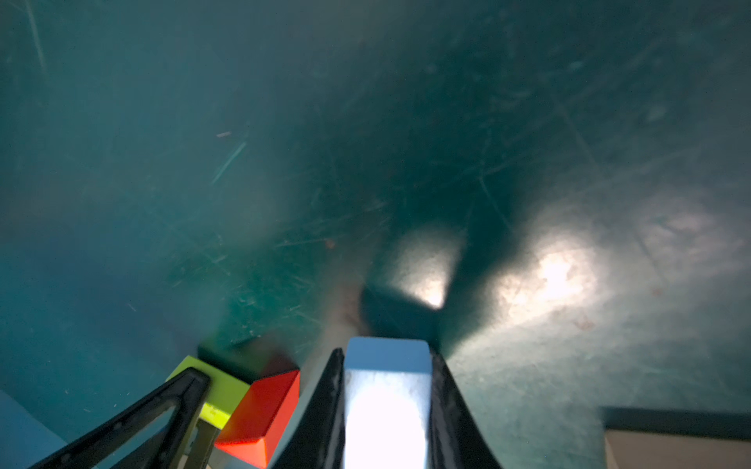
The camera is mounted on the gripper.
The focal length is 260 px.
Operator: Using clock directions with 12 straight ahead, is the red triangle nearer 9 o'clock or 3 o'clock for someone behind the camera facing the same way?
Robot: 9 o'clock.
Operator: If a line-scan sensor read this frame column by column starting from the right edge, which would it capture first, the red triangle or the light blue bar?
Robot: The light blue bar.
